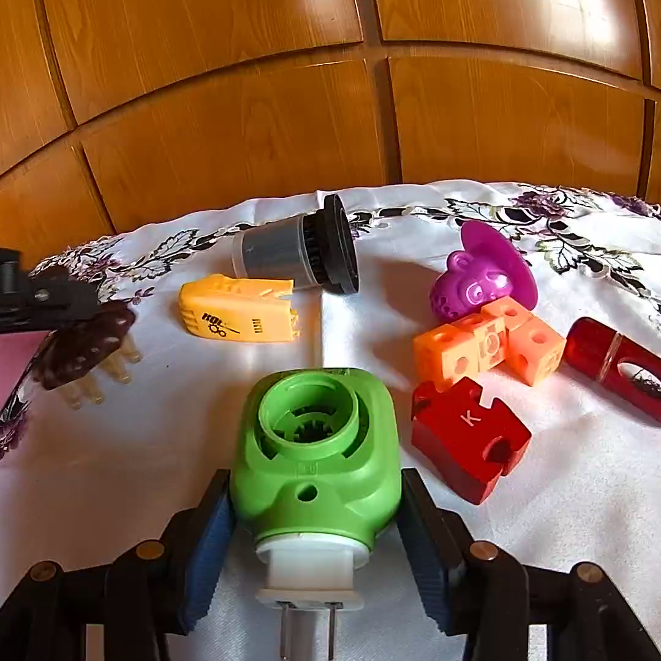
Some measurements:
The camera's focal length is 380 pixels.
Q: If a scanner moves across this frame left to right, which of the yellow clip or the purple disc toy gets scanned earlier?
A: the yellow clip
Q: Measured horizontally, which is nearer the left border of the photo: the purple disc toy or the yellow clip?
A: the yellow clip
